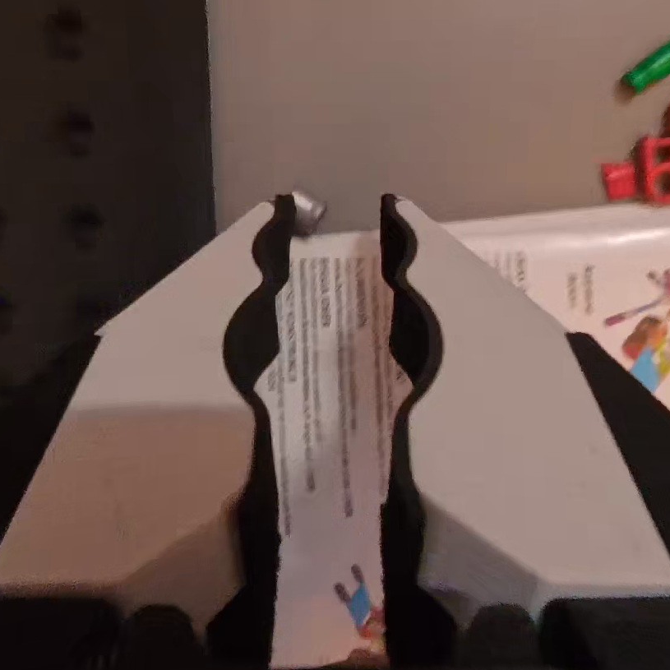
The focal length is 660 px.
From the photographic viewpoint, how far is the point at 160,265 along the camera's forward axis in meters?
0.160

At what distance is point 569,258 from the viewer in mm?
151

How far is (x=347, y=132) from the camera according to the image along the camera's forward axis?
162 mm

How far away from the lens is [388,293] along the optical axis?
0.172m

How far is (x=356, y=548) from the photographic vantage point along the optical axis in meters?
0.185

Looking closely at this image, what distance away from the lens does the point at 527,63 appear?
6.07 inches

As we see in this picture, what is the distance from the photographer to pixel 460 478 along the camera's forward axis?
0.076 m

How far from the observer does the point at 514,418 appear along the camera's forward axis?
3.23 inches

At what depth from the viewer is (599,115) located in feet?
0.512
